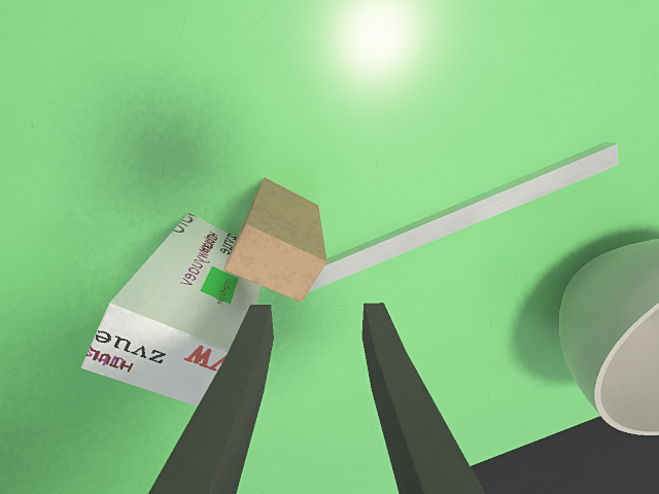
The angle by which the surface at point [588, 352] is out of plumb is 6°.
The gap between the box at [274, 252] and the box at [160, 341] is 20 mm.
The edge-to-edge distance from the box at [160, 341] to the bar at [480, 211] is 25 mm.
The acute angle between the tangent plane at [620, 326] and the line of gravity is 2°.
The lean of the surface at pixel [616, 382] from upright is 22°.
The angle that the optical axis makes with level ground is 64°.
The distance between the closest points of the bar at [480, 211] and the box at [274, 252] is 23 mm.
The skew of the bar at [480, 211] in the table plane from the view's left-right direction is 23°.
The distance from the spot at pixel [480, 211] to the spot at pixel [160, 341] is 183 mm.
